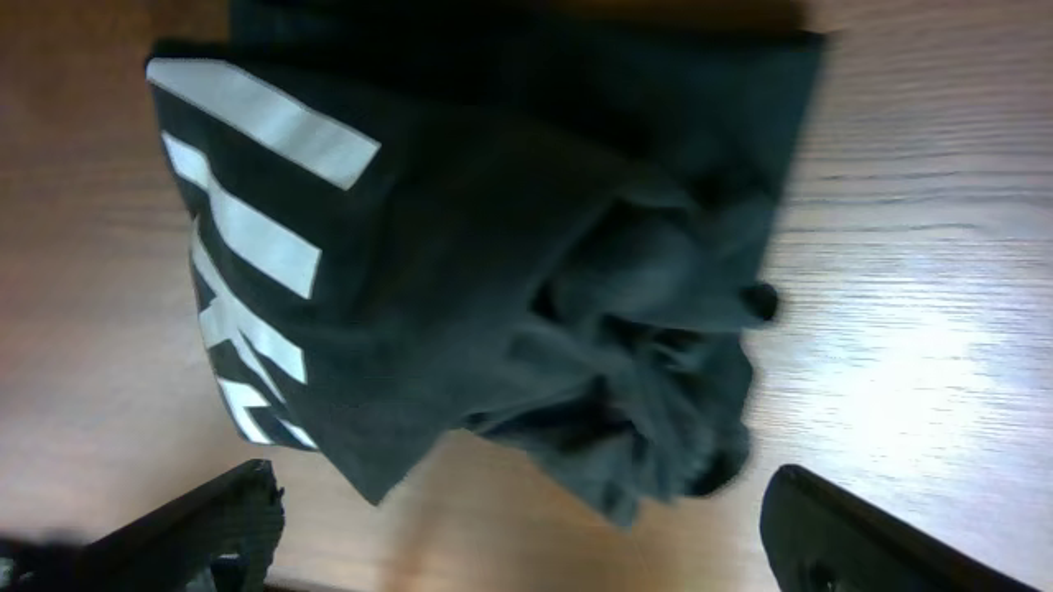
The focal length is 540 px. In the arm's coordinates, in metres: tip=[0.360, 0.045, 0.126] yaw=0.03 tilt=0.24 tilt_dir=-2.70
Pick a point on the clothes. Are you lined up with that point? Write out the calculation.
Clothes: at (492, 247)
Going straight down, the gripper lands at: (579, 284)
Error right in the image ~ -0.026 m
Error up in the image ~ 0.012 m
Image right, in the arm's axes = (cos(yaw), sin(yaw)) = (cos(0.03), sin(0.03)) = (1.000, 0.030)
Image up, in the arm's axes = (-sin(yaw), cos(yaw)) = (-0.030, 1.000)
Move = error right * image right + error up * image up = -0.026 * (1.000, 0.030) + 0.012 * (-0.030, 1.000) = (-0.026, 0.011) m
New position = tip + move = (0.360, 0.045) + (-0.026, 0.011) = (0.334, 0.056) m
Length of the move = sqrt((-0.026)**2 + 0.011**2) = 0.028 m
Lined up (within 0.02 m)? 0.028 >= 0.02, so no
